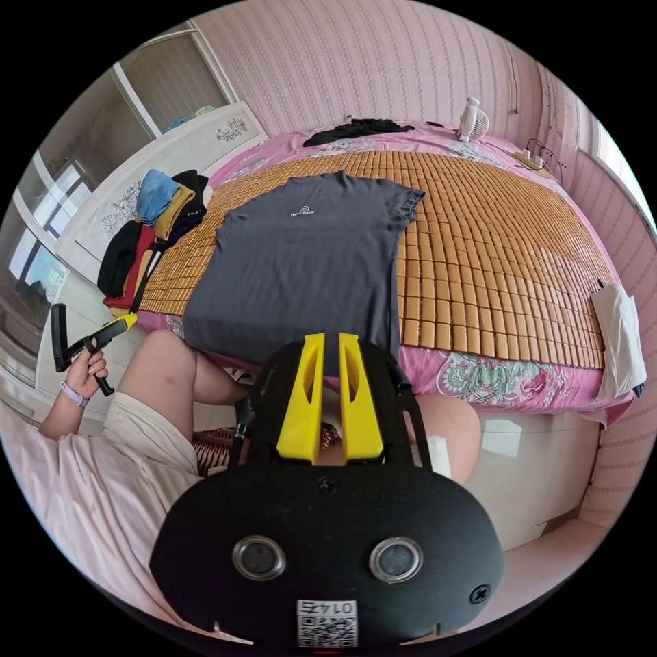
I need to know if the spot at (228, 348) is closer than 0.9 metres to the camera.
[1] No
[2] Yes
2

The spot at (332, 335) vs the spot at (313, 196): is the first one farther from the camera?
[1] Yes
[2] No
2

What's the camera's distance to the spot at (335, 222)?
[1] 0.737 metres
[2] 0.411 metres
2

Calculate the distance from the spot at (313, 196) to the spot at (335, 222).
[1] 0.181 metres
[2] 0.280 metres
1

The spot at (281, 203) is it farther from camera than the spot at (291, 166)?
[1] No
[2] Yes
1

how far the spot at (332, 335) from the spot at (281, 203)
[1] 0.487 metres
[2] 1.055 metres
1

Along the viewing direction, how far away is the spot at (223, 258)?
[1] 1.486 metres
[2] 0.449 metres
[3] 0.816 metres
[4] 0.247 metres
2

